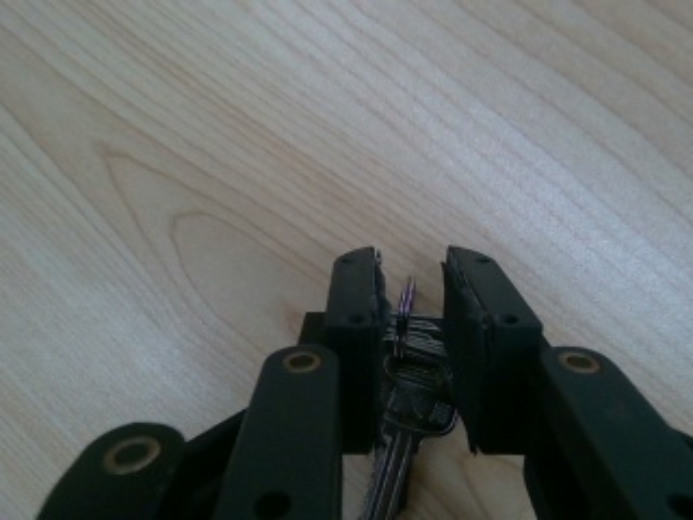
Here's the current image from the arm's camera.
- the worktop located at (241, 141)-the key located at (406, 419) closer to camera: key
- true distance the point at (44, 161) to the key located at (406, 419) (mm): 125
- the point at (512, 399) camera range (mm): 75
